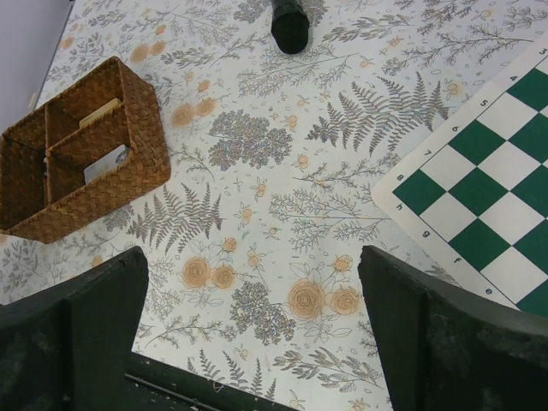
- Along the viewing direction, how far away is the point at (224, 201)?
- roughly 18.7 inches
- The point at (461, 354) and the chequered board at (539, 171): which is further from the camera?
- the chequered board at (539, 171)
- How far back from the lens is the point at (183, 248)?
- roughly 18.8 inches
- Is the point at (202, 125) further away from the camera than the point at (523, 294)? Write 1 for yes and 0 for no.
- 1
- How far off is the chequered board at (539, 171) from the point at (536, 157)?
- roughly 0.5 inches
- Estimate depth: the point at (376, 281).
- roughly 5.2 inches
